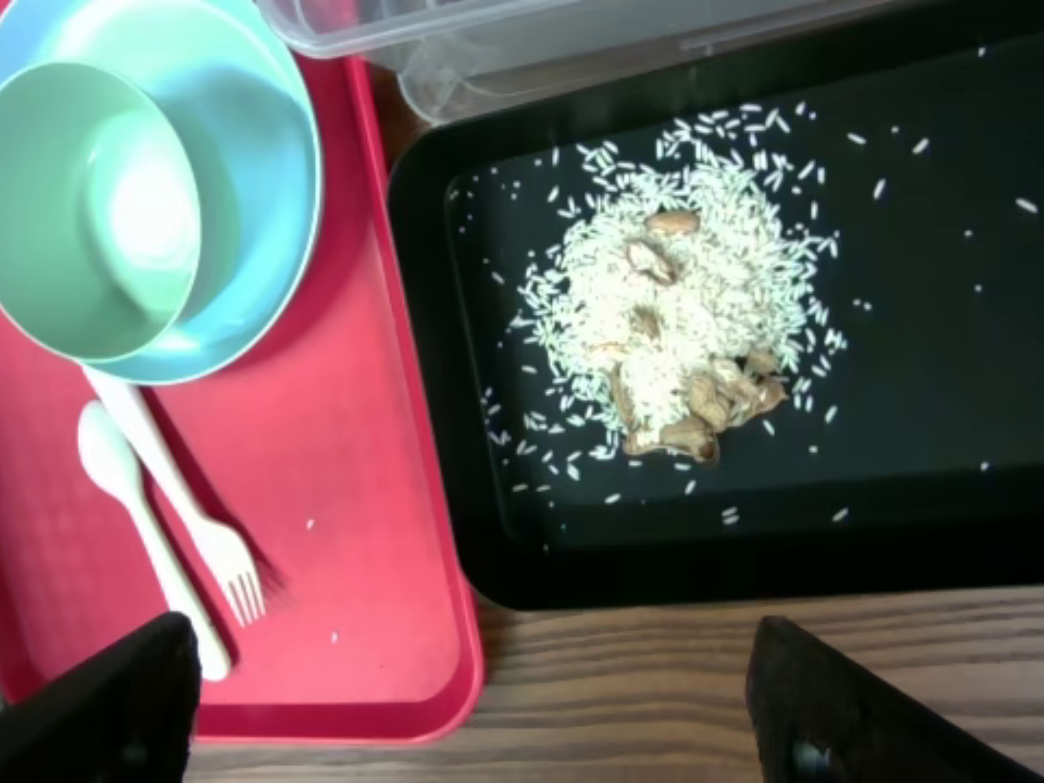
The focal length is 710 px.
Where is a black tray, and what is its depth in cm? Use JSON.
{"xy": [1008, 377], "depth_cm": 25.0}
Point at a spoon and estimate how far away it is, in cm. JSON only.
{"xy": [109, 457], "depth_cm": 36.0}
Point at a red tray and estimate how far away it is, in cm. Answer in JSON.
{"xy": [296, 433], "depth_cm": 33.2}
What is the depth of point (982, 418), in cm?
25.5
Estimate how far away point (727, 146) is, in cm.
26.0
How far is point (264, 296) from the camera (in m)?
0.32
